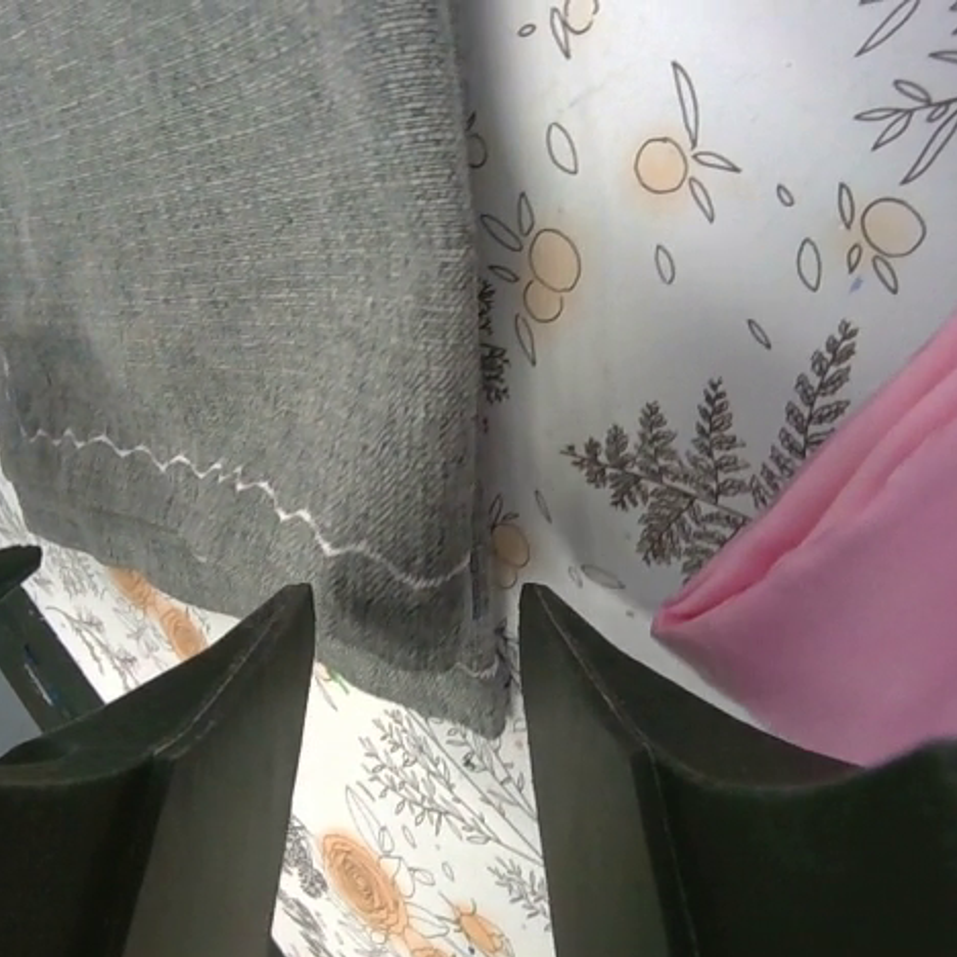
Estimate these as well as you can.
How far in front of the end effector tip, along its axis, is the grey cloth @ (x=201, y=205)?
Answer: 0.096m.
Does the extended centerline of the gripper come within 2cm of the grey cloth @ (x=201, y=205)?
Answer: Nope.
